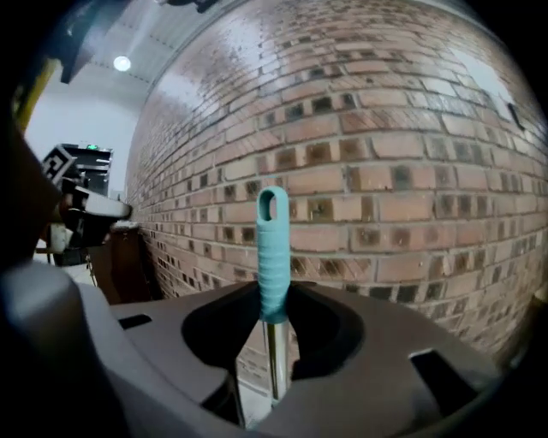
Input: How far from the camera would you say the teal ribbed handle near <271, 249> is, in inches? Format: JSON
Output: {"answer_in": 4}
Input: Is pixel <182, 264> nearer the camera than pixel <310, 210>, or is it the reverse? Format: JSON
Output: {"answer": "pixel <310, 210>"}
Input: What depth would a depth sensor at the camera report for pixel <378, 137>, in inches? Format: JSON
Output: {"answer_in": 7}
Input: Do you think pixel <236, 227> or pixel <321, 189> is closer to the camera? Format: JSON
Output: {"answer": "pixel <321, 189>"}
Input: Checking: how far is pixel <244, 182> from my camera right now, in inches? Format: JSON
Output: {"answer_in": 13}
